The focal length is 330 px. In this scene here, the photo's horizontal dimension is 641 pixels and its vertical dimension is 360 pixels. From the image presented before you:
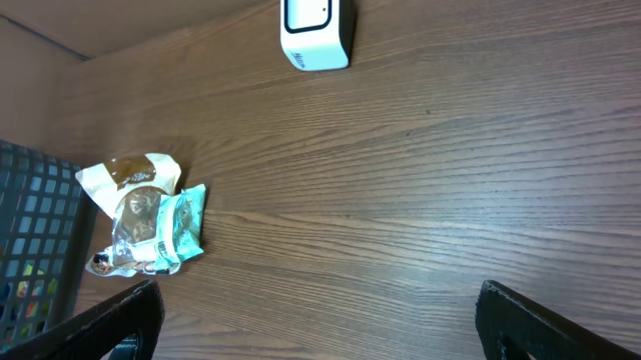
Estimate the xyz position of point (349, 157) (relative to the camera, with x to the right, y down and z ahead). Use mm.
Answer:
(41, -27, 427)

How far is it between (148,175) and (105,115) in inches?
12.65

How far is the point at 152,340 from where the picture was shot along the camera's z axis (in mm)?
92

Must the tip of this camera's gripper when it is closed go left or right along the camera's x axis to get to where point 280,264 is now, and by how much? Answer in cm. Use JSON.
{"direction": "left", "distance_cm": 4.9}

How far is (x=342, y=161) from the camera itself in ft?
1.412

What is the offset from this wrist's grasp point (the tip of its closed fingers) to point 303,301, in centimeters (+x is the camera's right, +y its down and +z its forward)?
(-1.7, 12.3, 32.0)

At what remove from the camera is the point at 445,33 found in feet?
1.317

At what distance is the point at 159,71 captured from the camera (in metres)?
0.668

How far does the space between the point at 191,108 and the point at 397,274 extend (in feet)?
1.510

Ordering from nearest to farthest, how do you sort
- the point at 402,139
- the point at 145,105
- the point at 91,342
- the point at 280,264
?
the point at 91,342 < the point at 402,139 < the point at 280,264 < the point at 145,105

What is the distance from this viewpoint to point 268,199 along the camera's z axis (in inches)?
18.61

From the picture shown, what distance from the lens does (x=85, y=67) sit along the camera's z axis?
826 mm

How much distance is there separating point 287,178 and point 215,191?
0.451 feet

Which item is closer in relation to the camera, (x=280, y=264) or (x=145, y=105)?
(x=280, y=264)

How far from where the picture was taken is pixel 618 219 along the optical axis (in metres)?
0.290

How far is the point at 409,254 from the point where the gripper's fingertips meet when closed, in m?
0.297

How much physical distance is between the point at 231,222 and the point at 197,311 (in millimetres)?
145

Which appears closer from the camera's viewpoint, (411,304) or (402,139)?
(411,304)

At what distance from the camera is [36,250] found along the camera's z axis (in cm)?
55.8

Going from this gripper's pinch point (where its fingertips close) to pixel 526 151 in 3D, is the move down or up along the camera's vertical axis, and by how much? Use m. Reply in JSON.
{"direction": "up", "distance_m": 0.063}

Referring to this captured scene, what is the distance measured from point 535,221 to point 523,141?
0.084 m

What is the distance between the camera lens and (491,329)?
0.087 metres

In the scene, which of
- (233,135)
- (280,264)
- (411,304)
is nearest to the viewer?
(411,304)

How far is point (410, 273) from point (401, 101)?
0.209 metres

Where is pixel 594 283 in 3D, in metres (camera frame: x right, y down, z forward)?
(0.249, 0.095, 0.289)

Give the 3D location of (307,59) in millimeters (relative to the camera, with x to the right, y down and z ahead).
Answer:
(-13, -166, 454)

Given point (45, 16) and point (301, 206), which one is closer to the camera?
point (301, 206)
